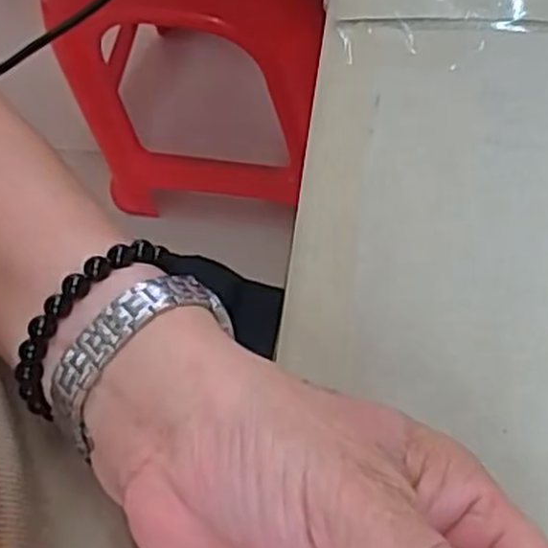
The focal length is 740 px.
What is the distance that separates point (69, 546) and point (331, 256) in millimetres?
134

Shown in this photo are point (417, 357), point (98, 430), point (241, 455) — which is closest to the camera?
point (241, 455)

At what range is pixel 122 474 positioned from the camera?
0.224m

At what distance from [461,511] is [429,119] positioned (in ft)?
0.522

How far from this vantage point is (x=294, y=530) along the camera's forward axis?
18.6 centimetres

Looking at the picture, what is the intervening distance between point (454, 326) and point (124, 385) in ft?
0.369

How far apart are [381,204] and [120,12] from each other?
0.532 meters

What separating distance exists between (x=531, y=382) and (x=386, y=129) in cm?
11.5

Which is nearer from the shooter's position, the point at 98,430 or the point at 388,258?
the point at 98,430

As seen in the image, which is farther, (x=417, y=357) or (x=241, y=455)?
(x=417, y=357)

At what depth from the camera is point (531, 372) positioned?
9.83 inches

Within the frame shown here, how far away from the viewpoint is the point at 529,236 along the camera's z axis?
0.870 feet

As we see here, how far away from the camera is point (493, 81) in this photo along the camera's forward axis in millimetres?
289

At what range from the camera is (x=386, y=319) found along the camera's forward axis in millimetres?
267

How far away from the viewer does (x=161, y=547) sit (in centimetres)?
21.4

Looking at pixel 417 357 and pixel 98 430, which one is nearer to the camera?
pixel 98 430

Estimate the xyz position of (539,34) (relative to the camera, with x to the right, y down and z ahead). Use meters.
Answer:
(0.112, -0.101, 0.292)

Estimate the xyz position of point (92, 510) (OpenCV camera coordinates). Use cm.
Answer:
(-6.3, 8.4, 28.6)

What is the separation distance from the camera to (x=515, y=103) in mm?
284

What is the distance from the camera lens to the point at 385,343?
26.4cm

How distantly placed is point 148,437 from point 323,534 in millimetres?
60

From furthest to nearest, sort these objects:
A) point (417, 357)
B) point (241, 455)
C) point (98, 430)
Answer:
1. point (417, 357)
2. point (98, 430)
3. point (241, 455)

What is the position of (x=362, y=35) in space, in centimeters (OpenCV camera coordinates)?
(3.9, -10.4, 31.3)
